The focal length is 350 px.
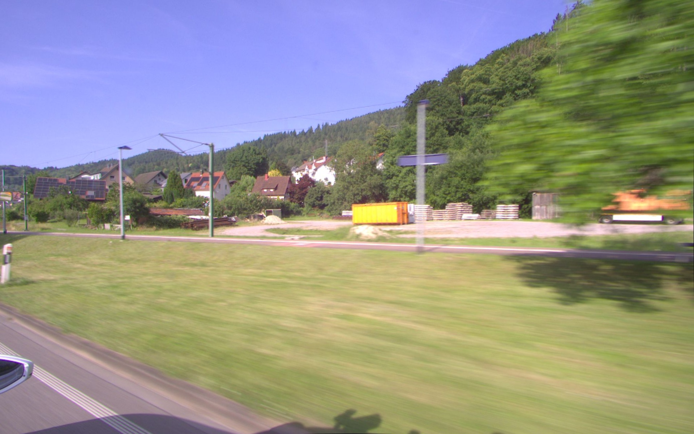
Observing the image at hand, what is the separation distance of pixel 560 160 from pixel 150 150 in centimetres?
2470

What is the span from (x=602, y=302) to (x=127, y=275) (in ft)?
39.5

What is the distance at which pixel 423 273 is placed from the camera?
976 centimetres

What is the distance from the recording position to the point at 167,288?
783cm

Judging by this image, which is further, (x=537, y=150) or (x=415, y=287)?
(x=415, y=287)

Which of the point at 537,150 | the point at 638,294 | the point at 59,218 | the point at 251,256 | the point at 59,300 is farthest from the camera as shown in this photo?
the point at 59,218

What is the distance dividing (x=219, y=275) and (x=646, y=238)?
24.1 meters

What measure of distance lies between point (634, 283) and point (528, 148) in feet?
16.8

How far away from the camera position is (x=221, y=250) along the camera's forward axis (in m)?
13.9

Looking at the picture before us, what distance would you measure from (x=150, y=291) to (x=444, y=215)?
5461 centimetres

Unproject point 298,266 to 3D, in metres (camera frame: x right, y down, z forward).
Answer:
(-1.61, 1.34, 11.52)

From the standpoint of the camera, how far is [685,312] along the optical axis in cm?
639

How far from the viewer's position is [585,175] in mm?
4646

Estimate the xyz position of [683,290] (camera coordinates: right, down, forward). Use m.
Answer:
(7.13, 1.36, 7.53)

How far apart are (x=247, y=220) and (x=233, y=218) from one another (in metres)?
3.13

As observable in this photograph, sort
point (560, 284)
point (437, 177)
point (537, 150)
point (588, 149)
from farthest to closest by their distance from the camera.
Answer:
point (437, 177) → point (560, 284) → point (537, 150) → point (588, 149)

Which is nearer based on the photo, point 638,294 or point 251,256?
point 638,294

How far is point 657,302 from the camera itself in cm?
701

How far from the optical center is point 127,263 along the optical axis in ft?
46.4

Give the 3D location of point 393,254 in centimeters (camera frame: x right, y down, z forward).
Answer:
(146, 94, 1133)

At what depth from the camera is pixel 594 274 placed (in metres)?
8.48

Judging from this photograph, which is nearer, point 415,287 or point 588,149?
point 588,149

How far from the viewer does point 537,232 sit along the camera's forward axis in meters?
29.2
